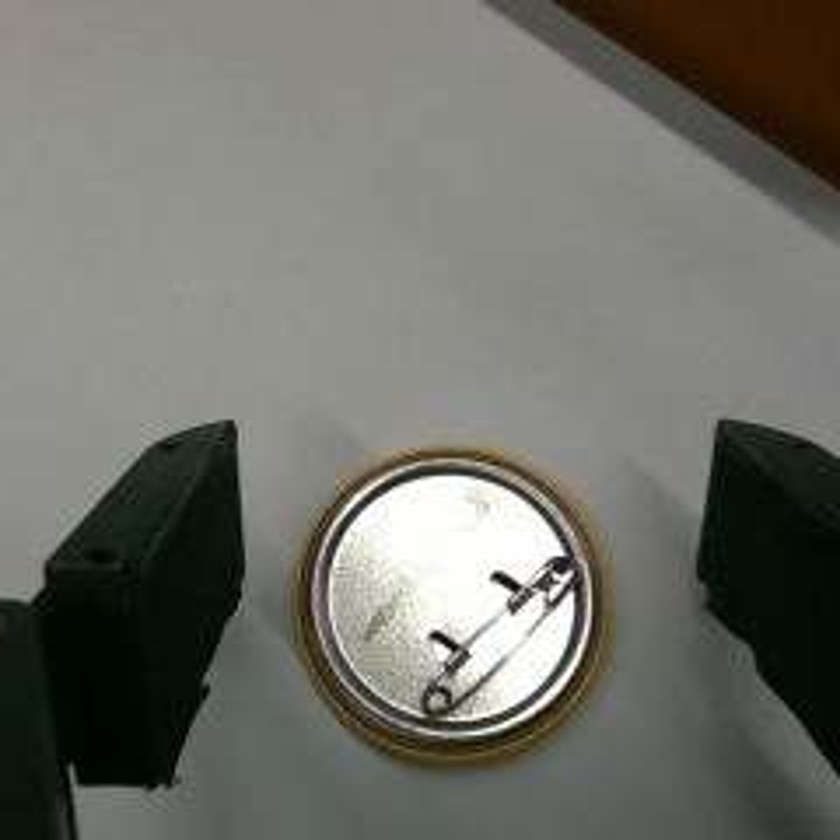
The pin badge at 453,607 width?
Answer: Around 4.3 centimetres across.
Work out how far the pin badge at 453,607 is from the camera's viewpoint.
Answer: 10.7 centimetres from the camera.
